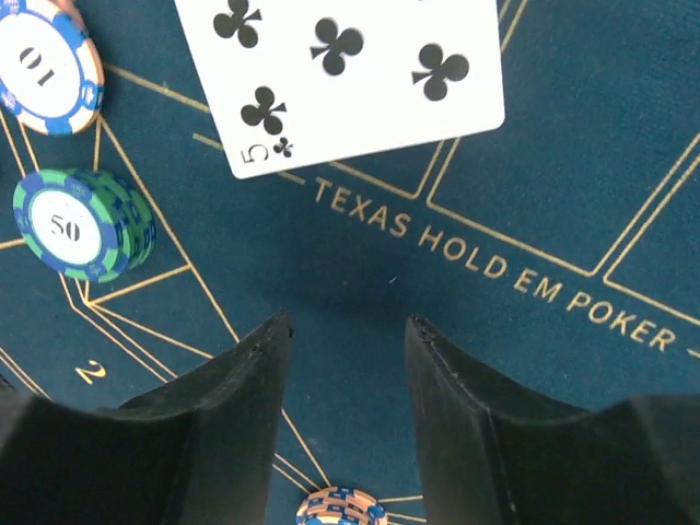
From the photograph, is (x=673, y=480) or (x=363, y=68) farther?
(x=363, y=68)

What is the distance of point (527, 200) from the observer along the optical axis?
132mm

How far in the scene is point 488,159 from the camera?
0.129 metres

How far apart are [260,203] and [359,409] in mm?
97

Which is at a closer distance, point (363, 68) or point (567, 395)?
point (363, 68)

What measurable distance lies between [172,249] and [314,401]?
0.287 ft

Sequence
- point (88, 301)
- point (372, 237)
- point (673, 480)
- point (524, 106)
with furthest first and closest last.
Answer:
point (88, 301) > point (372, 237) > point (524, 106) > point (673, 480)

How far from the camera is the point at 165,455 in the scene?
5.2 centimetres

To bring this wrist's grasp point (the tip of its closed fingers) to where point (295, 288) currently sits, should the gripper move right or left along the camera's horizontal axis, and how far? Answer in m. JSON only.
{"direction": "left", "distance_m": 0.019}

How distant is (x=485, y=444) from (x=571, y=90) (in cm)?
10.1

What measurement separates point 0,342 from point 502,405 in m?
0.244

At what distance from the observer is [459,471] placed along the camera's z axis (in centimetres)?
7.6

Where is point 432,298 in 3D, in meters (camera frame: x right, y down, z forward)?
(0.029, 0.011, 0.154)

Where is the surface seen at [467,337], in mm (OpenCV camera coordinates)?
(43, 26, 158)

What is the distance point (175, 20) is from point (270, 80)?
0.033m

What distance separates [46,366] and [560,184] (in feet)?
0.800

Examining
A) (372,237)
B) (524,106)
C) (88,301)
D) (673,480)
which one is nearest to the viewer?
(673,480)

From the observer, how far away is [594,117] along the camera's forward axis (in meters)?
0.119

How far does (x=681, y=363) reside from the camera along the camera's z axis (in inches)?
5.75

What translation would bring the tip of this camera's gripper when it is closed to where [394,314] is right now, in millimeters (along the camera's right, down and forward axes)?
(18, -2, 11)

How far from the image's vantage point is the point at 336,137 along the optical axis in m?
0.135

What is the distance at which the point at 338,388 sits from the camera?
7.15 inches

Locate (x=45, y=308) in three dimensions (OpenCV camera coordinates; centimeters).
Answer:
(-14.0, 1.9, 19.5)

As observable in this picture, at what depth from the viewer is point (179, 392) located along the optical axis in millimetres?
80

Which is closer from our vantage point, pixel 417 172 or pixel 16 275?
pixel 417 172

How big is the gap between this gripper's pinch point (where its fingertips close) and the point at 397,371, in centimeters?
3.7

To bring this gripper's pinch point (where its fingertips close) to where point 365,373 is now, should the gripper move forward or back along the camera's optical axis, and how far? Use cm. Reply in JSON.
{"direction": "forward", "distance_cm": 2.6}
